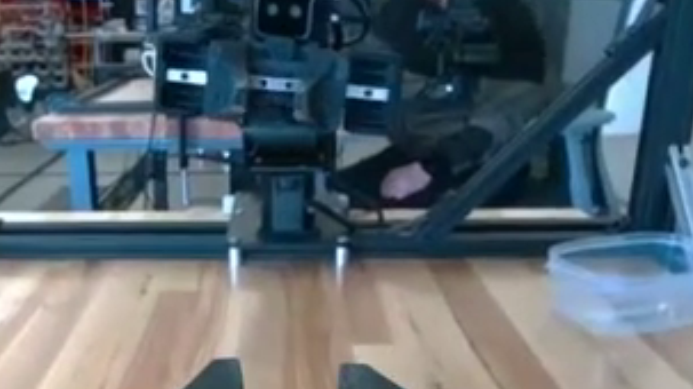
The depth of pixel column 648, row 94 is 73.8 cm.
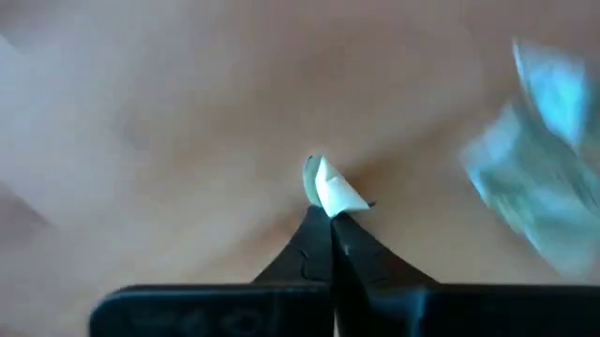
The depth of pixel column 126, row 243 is 10.4 cm.
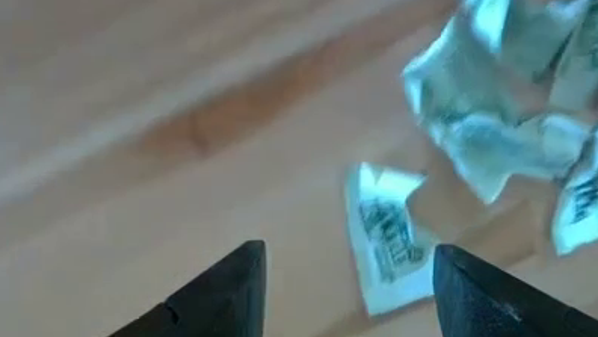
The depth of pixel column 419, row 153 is 16.7 cm.
